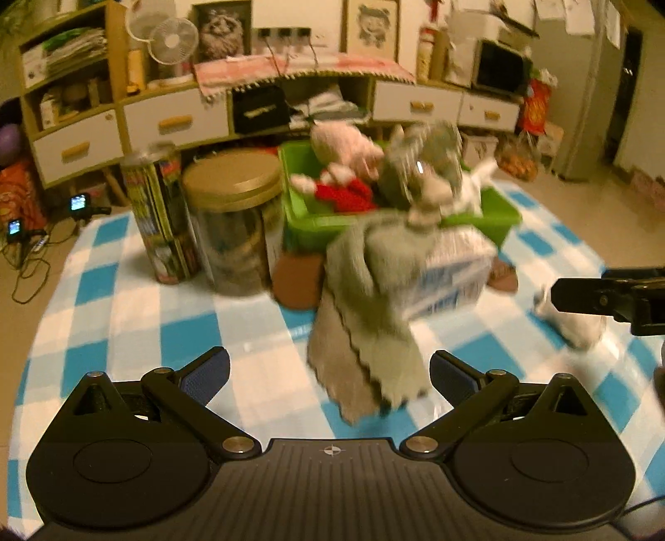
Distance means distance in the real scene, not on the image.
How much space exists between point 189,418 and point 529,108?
1.993 m

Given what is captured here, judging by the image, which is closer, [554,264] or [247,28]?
[554,264]

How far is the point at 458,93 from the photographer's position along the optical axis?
1126 millimetres

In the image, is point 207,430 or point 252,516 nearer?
point 252,516

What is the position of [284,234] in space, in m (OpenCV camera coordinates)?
(-0.040, -0.040, 0.261)

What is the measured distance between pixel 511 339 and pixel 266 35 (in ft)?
4.317

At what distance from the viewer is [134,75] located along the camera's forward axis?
763mm

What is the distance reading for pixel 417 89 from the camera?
1.062 m

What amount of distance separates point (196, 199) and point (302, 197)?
0.357 feet

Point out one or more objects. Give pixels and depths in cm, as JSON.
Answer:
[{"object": "red-and-white plush", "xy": [343, 194], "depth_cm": 29.4}, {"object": "grey cloth", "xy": [370, 316], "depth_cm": 22.4}, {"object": "can", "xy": [160, 217], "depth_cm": 23.0}, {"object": "draped cloth", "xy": [370, 291], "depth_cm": 21.3}, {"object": "pale pink plush", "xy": [349, 144], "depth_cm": 32.6}]

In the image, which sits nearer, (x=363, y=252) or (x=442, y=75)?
(x=363, y=252)

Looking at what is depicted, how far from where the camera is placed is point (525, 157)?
1.332 metres

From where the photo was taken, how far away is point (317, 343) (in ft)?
0.749

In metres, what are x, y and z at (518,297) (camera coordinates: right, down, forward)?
(0.196, 0.017, 0.284)

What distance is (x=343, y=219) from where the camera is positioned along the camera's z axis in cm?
24.4

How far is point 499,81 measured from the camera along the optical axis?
1.108 metres

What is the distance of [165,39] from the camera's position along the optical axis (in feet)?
2.311

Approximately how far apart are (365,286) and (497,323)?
0.142 metres
